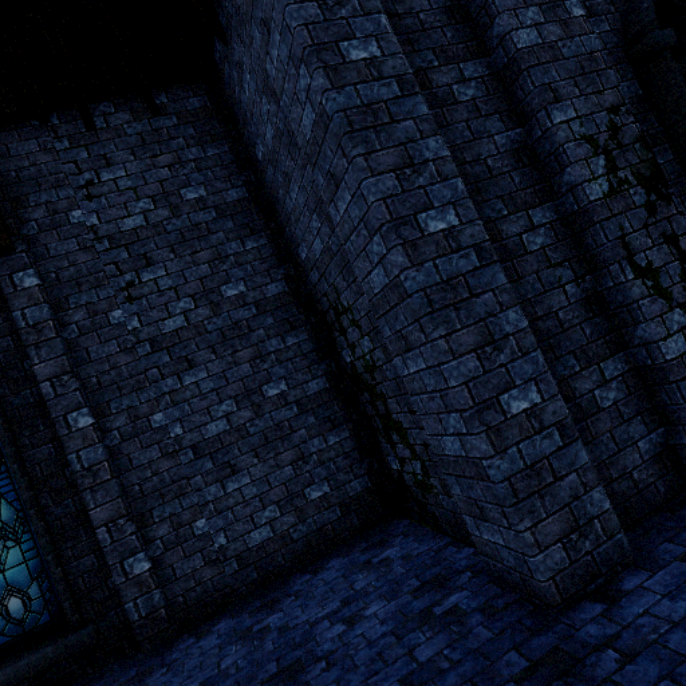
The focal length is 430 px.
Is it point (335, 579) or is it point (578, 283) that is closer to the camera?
point (578, 283)

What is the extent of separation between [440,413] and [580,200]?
7.41ft

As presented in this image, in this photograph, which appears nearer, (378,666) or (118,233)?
(378,666)

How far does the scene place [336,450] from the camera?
609cm

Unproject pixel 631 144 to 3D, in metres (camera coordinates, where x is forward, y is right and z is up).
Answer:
(4.13, 2.60, 1.78)

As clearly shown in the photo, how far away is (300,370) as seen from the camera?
244 inches

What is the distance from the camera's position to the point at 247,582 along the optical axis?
17.7ft

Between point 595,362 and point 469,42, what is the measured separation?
3176 millimetres

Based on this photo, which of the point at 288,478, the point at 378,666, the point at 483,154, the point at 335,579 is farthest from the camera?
the point at 288,478

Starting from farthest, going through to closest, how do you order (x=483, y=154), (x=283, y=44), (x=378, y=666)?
(x=483, y=154)
(x=283, y=44)
(x=378, y=666)

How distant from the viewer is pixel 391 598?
3991mm

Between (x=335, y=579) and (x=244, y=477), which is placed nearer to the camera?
(x=335, y=579)

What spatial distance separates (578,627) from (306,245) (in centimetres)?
474

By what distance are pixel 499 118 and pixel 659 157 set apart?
6.04 feet

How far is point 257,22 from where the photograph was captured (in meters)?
3.94

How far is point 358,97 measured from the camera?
11.2 feet

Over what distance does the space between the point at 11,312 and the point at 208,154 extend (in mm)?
3492

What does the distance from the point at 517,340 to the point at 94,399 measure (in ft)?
16.5

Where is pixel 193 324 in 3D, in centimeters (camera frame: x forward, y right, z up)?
(589, -210, 24)

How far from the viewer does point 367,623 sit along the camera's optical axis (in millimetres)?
3728

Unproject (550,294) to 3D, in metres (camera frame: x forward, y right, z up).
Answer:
(3.90, 1.81, 0.42)

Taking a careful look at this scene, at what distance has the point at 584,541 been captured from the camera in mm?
3161

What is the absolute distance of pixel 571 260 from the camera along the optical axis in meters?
4.05
